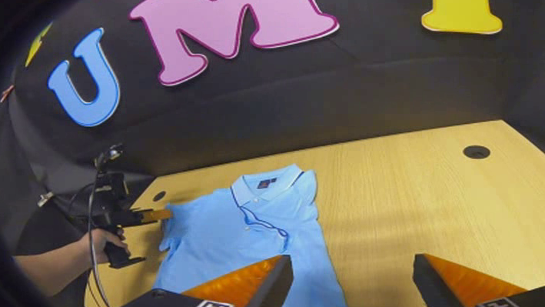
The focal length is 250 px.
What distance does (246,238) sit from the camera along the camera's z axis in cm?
44.0

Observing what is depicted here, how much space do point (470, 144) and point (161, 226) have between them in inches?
31.10

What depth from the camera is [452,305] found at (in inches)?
2.45

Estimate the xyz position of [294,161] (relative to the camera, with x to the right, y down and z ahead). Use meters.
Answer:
(0.055, 0.024, 0.607)

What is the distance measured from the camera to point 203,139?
2.033 ft

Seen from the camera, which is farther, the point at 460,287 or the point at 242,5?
the point at 242,5

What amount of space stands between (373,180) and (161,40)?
1.702 ft

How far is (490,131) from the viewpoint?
15.92 inches

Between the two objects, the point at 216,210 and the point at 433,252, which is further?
the point at 216,210

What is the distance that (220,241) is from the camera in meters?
0.46

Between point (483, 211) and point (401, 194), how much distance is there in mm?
150

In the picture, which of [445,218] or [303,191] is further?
[303,191]

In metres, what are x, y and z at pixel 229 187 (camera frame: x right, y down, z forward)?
(-0.112, 0.094, 0.613)

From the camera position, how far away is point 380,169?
1.502ft

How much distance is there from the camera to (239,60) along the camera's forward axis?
0.42 metres

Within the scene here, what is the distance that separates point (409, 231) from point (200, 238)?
41.0 cm

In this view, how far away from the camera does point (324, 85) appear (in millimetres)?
445

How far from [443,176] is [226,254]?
0.44 m

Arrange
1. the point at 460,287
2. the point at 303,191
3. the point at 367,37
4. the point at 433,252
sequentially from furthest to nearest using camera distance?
the point at 303,191 → the point at 367,37 → the point at 433,252 → the point at 460,287

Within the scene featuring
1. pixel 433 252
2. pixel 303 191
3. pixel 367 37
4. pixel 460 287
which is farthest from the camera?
pixel 303 191

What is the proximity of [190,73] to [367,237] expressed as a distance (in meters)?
0.46

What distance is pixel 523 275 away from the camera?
0.488 ft

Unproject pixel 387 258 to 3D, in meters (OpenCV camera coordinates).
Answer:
(0.152, 0.172, 0.290)
